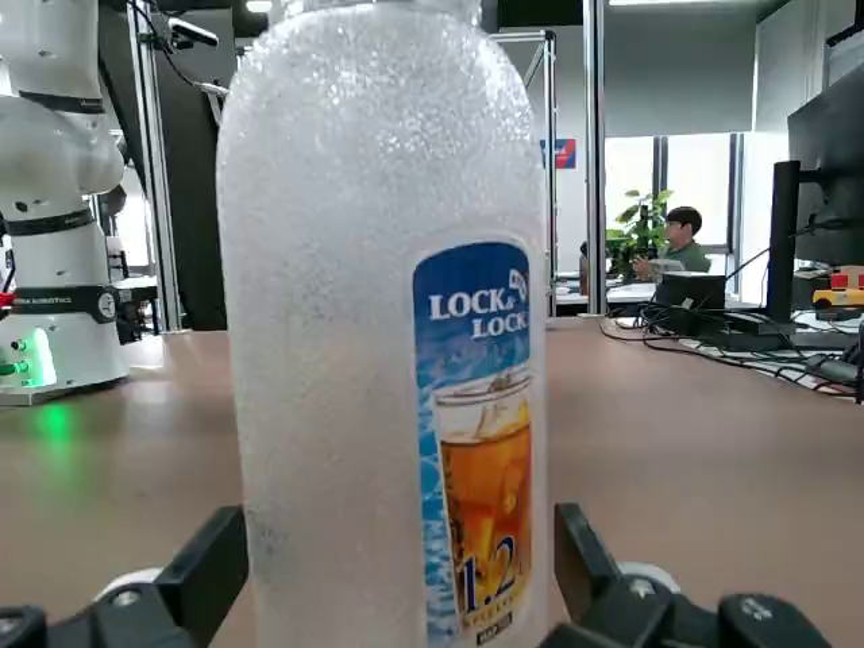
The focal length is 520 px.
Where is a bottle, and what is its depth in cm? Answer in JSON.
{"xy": [382, 172], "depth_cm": 10.9}
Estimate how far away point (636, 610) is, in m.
0.090
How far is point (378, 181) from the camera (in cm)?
10.9
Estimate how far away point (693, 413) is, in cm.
54.7
